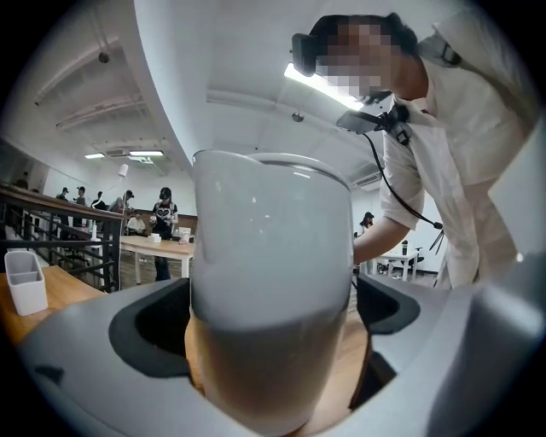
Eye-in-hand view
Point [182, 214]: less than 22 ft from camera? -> yes
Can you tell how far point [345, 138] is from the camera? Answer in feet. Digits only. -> 9.0
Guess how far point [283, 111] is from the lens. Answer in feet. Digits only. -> 7.2
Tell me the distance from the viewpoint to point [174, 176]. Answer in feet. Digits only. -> 12.6
